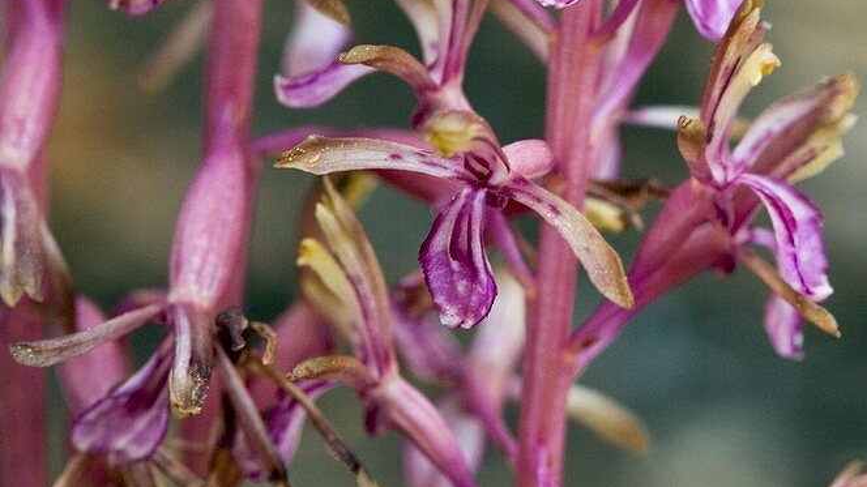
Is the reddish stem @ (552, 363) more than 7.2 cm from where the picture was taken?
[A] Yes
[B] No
[A] Yes
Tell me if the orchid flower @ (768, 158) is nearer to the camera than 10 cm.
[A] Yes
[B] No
[B] No
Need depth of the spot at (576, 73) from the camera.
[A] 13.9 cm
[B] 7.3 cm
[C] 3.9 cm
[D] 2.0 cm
[A] 13.9 cm
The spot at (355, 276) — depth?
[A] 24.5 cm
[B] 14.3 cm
[B] 14.3 cm
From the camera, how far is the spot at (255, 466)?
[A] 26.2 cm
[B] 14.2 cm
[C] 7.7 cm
[B] 14.2 cm
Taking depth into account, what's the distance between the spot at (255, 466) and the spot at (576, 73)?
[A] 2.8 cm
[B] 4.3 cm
[A] 2.8 cm
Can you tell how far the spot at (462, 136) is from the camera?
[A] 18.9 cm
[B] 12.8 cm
[B] 12.8 cm
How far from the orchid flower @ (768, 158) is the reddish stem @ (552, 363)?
1.7 cm.
